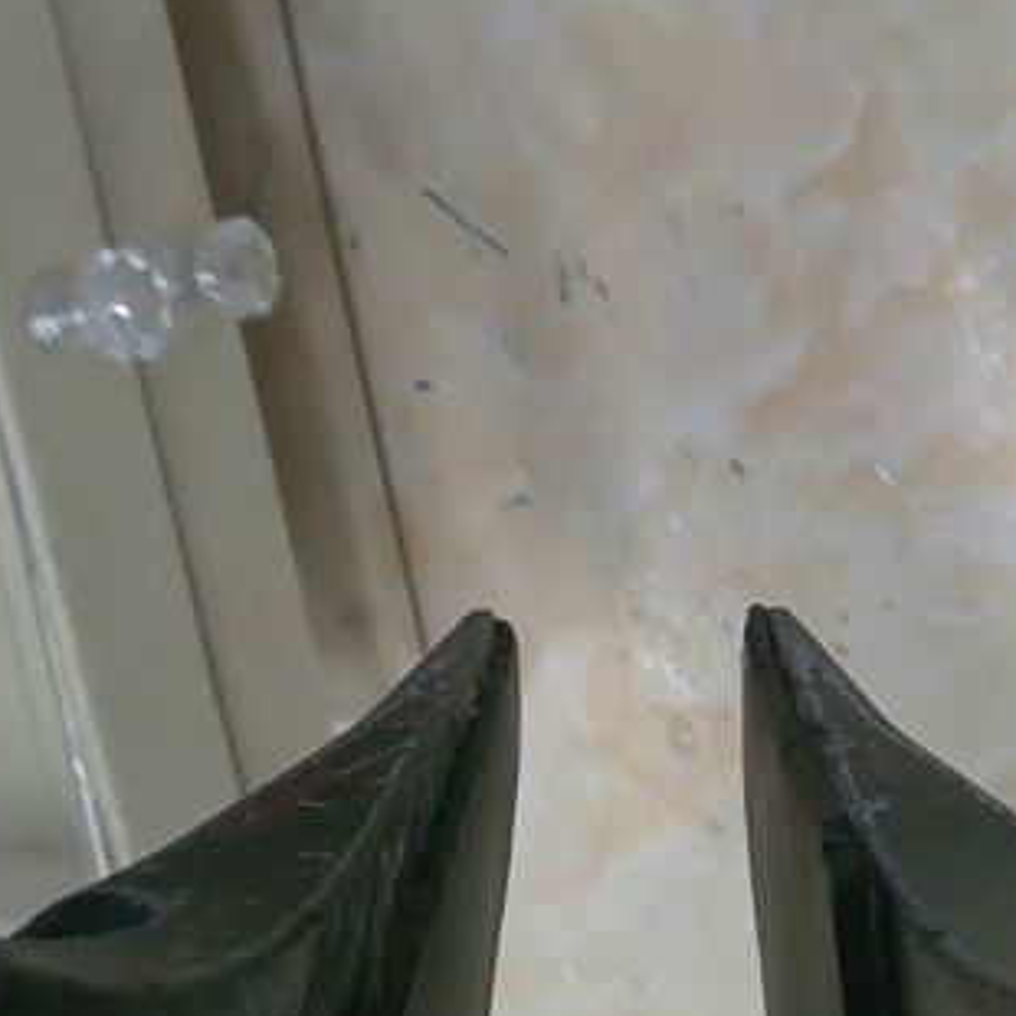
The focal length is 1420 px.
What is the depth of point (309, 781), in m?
0.095
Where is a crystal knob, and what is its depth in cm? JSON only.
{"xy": [99, 309], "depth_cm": 22.9}
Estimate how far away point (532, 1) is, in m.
0.285
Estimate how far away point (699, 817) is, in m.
0.317
